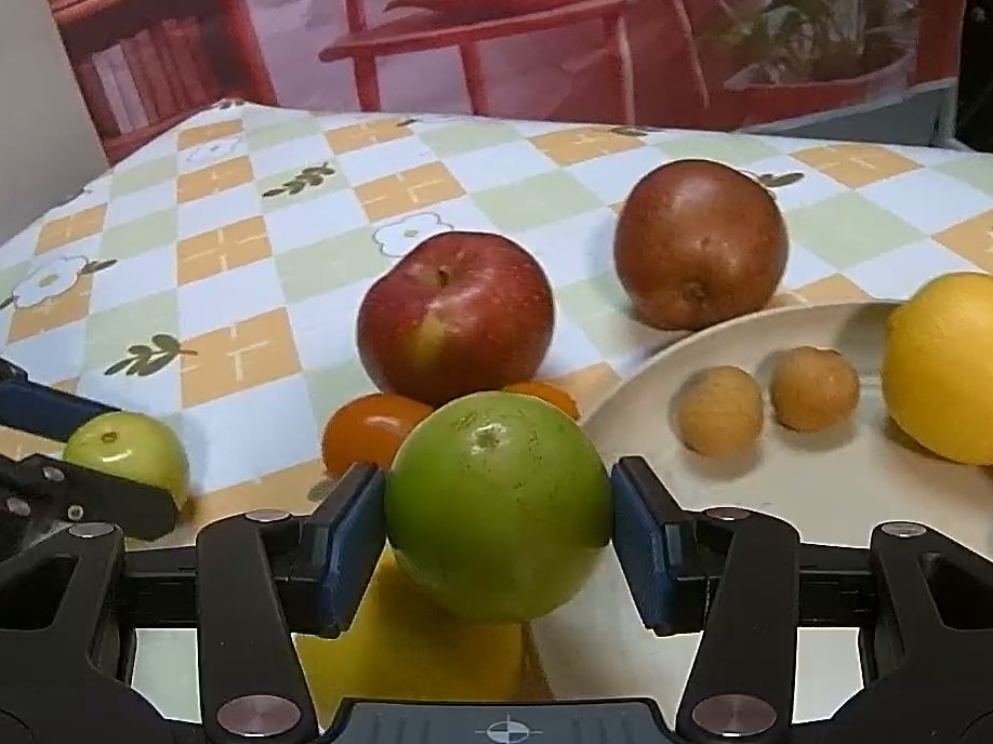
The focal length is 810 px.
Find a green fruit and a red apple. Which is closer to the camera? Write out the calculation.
Green fruit: at (495, 488), depth ≈ 12.8 cm
Red apple: at (460, 317), depth ≈ 25.4 cm
Comparison: 12.8 < 25.4
Closer to the camera: green fruit
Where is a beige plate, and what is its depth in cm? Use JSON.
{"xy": [838, 482], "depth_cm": 22.6}
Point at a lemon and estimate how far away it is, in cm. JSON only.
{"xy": [977, 361], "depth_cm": 19.5}
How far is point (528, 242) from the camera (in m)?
0.381
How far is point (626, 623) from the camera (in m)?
0.200
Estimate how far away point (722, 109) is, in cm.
104.4
